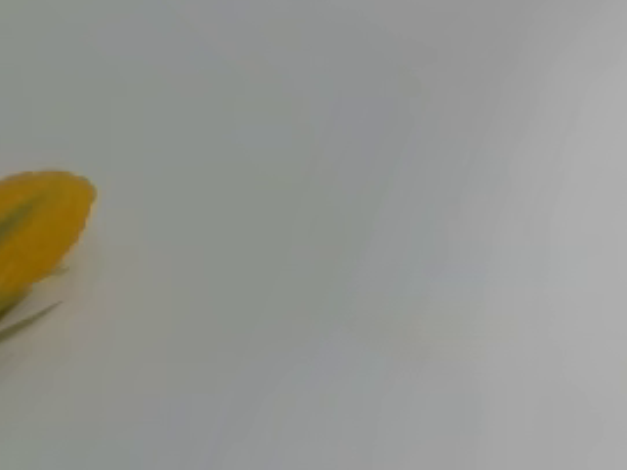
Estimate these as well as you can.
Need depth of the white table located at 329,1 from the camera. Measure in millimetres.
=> 584 millimetres
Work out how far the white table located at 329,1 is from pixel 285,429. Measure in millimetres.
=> 207 millimetres
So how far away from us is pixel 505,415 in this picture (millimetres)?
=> 465 millimetres
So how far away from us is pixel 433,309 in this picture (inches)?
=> 19.2 inches
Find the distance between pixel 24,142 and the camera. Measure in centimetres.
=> 51.5 centimetres
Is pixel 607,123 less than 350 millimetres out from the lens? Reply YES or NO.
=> NO
